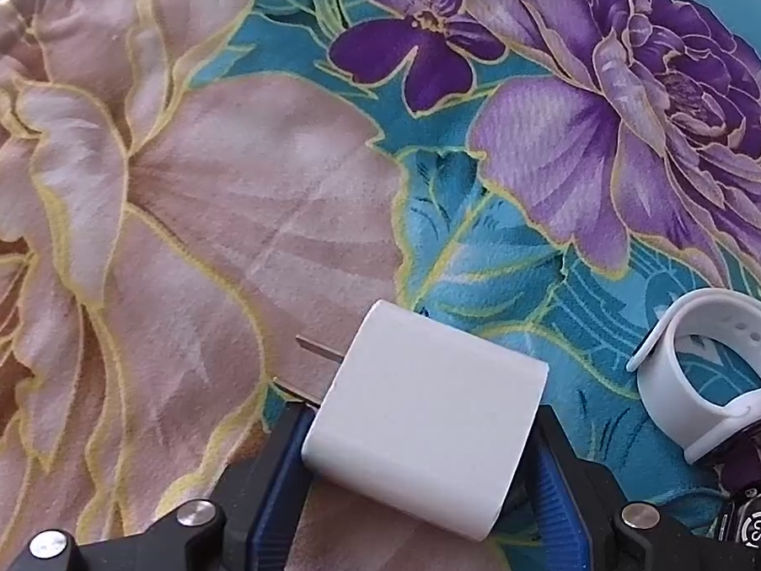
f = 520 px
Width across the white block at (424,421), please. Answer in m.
0.042 m
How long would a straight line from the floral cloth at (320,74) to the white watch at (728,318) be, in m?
0.155 m
